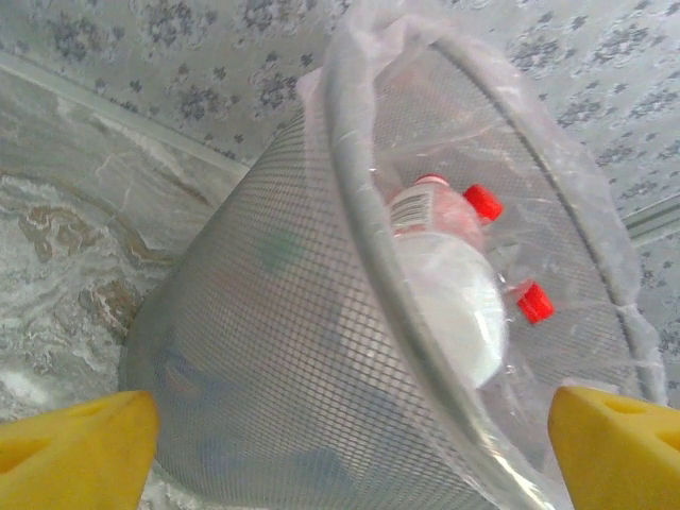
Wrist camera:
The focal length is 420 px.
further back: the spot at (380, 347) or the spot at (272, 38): the spot at (272, 38)
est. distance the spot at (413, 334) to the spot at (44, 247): 12.5 in
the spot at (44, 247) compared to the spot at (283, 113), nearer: the spot at (44, 247)
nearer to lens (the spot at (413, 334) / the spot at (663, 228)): the spot at (413, 334)
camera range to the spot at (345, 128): 4.7 in
